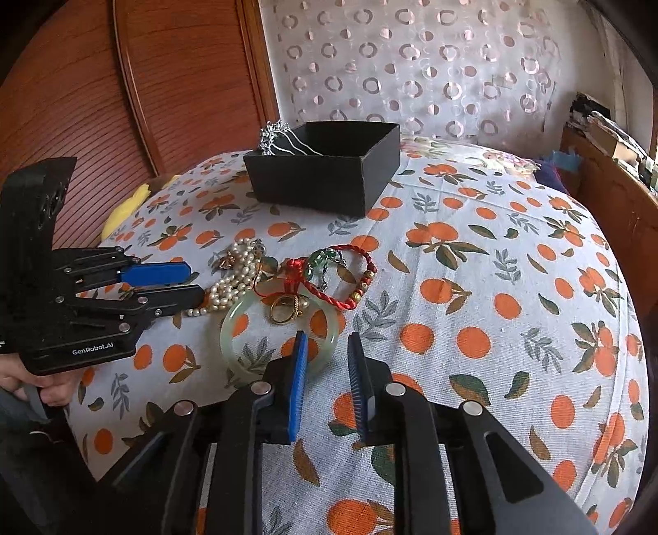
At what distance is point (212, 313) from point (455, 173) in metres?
0.301

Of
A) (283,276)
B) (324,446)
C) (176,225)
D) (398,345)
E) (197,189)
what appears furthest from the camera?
(197,189)

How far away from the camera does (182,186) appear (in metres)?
0.362

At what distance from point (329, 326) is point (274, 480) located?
91 mm

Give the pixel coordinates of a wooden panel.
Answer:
(123,103)

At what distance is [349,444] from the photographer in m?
0.099

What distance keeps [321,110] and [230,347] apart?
2305mm

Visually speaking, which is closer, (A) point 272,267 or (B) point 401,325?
(B) point 401,325

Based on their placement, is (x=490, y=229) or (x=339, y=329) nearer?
(x=339, y=329)

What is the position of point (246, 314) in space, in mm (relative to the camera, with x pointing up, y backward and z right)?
(-24, -160, -54)

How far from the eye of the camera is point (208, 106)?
2.773ft

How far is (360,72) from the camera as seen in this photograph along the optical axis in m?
1.508

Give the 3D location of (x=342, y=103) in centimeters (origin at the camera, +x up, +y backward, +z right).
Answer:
(147.0, -177.4, 12.3)

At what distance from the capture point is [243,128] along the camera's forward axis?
42.87 inches

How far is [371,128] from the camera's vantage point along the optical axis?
25.8cm

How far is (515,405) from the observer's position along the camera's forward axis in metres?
0.093

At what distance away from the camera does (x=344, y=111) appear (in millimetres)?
1825

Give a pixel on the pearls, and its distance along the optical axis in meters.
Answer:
(234, 275), 0.182 meters

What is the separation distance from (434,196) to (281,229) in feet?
0.506

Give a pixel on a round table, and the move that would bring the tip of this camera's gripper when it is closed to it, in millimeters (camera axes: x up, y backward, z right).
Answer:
(514, 296), offset (24, -10, 127)
